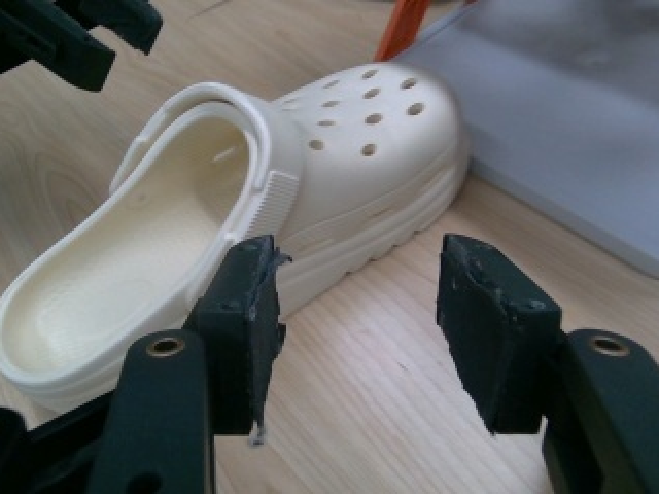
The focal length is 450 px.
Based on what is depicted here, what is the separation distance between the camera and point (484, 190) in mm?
270

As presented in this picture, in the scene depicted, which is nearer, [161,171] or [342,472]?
[342,472]

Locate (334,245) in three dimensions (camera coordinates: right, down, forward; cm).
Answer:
(0.3, -0.1, 22.2)

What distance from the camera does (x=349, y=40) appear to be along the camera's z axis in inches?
14.88

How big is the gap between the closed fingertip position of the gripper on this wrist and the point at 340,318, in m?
0.124

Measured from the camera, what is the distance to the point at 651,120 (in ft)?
0.904

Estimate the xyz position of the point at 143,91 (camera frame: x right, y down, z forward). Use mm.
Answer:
(-156, -130, 370)

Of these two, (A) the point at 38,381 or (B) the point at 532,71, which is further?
(B) the point at 532,71

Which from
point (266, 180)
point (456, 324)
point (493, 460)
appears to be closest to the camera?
point (456, 324)

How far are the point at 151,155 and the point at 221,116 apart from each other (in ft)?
0.161

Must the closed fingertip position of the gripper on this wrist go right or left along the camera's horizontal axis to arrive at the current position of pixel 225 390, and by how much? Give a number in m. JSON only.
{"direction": "left", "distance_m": 0.024}

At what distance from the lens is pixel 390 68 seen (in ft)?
0.786

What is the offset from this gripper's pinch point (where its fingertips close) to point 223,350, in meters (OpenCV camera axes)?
(-0.024, 0.010, -0.040)

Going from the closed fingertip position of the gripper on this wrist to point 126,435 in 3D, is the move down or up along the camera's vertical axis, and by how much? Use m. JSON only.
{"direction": "down", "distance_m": 0.016}

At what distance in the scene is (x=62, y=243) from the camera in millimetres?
213

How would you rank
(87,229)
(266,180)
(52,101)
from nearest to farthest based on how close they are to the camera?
(266,180) < (87,229) < (52,101)

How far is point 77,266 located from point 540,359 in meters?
0.216

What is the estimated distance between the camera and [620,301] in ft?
0.726

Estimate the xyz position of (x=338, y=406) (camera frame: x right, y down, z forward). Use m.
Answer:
(0.004, 0.074, 0.208)

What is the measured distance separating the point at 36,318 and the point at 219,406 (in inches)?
7.07

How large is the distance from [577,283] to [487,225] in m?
0.055

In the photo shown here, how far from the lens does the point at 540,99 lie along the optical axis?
29.8 centimetres

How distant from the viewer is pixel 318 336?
0.229 meters

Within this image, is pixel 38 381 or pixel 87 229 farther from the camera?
pixel 87 229

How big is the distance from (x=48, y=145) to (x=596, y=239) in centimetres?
38.5

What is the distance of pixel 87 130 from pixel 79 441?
1.135 feet

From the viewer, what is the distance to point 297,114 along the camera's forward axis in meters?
0.221
